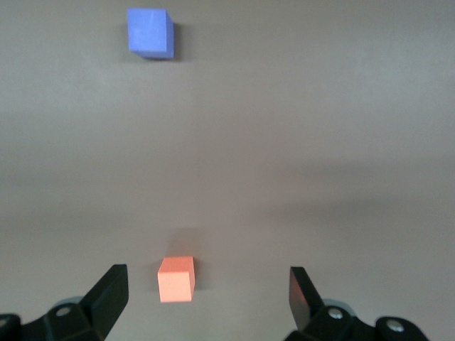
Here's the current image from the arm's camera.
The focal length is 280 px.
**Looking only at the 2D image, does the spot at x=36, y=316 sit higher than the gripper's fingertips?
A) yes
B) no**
B

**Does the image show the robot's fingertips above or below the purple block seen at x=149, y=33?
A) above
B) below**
B

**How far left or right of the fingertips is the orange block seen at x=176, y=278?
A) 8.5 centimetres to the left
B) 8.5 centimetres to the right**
A

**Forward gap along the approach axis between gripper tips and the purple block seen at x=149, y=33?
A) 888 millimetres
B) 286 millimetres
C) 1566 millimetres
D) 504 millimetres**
B

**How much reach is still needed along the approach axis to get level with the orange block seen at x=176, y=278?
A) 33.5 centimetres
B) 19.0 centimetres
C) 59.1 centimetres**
A

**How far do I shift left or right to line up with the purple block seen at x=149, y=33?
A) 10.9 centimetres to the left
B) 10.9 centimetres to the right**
A

